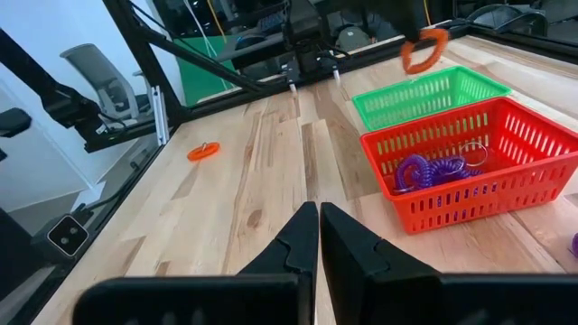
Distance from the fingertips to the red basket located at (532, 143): 26.4 centimeters.
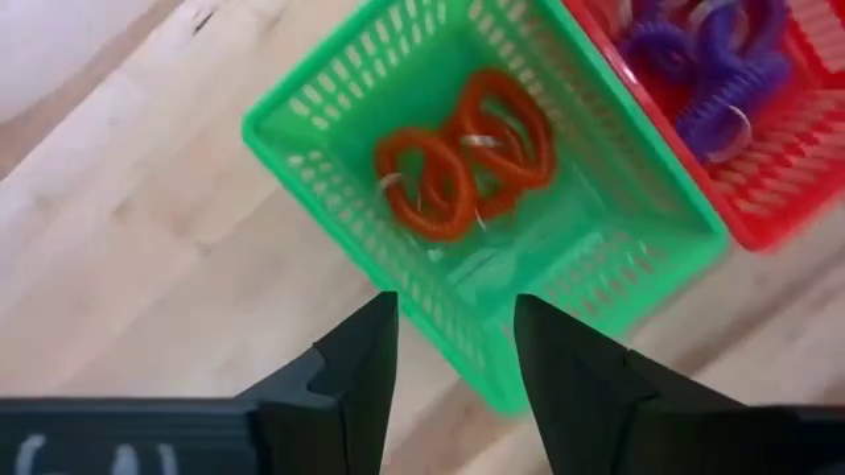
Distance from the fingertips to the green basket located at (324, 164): 10.5 centimeters.
